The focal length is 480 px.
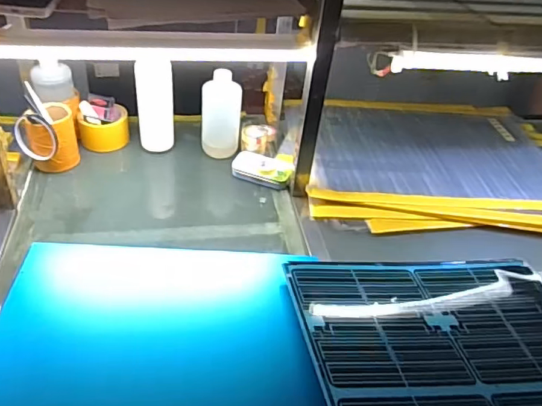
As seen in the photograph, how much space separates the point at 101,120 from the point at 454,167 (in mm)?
710

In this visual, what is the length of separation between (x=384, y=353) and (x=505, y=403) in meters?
0.148

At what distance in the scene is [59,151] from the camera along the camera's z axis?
2.750ft

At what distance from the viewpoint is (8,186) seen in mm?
743

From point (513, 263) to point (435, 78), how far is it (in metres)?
1.226

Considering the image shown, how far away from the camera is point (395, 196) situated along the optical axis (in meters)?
0.894

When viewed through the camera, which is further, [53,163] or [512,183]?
[512,183]

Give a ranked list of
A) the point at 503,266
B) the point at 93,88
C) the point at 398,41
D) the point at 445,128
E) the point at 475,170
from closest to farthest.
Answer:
the point at 398,41
the point at 503,266
the point at 93,88
the point at 475,170
the point at 445,128

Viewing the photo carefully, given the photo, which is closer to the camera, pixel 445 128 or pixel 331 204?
pixel 331 204

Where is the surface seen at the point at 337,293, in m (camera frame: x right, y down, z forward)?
(0.096, 0.130, 0.702)

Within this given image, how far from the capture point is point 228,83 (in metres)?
0.864

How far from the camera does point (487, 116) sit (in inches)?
46.87

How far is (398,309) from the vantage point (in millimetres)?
686

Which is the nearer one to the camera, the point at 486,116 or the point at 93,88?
the point at 93,88

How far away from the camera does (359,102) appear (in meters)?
1.179

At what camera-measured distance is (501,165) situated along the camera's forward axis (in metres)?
1.029

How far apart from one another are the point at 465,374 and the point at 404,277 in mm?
169

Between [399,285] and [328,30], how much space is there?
0.385 m

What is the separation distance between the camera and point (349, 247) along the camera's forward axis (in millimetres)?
813

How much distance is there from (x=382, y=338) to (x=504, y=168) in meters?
0.566

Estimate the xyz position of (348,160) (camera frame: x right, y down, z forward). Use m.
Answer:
(0.154, -0.085, 0.970)

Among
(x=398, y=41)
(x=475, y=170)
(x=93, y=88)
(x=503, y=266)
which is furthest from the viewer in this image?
(x=475, y=170)

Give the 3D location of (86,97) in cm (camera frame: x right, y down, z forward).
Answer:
(-35.9, -20.5, 91.4)
